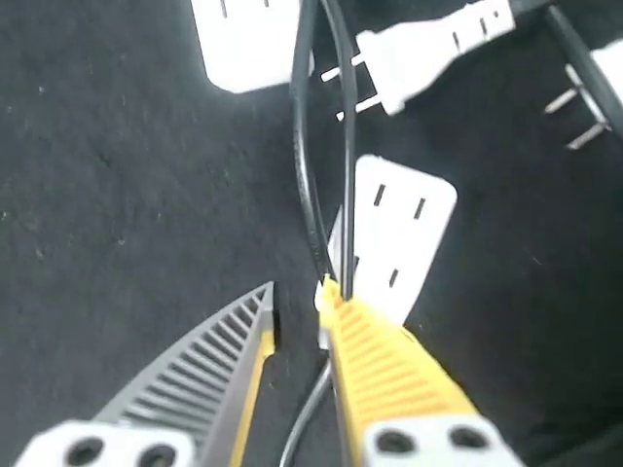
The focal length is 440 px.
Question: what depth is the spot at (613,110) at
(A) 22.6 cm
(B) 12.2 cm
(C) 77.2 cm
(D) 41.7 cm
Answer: (B)

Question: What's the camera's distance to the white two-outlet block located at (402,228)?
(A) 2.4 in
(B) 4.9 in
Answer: (B)

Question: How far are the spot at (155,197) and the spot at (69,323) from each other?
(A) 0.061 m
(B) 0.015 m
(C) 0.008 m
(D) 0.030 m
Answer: (A)

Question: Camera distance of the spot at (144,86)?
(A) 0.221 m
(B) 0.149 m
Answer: (B)

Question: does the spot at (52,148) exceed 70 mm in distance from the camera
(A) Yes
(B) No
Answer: (A)

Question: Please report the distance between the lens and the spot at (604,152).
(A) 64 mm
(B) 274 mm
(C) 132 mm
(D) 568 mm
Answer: (C)

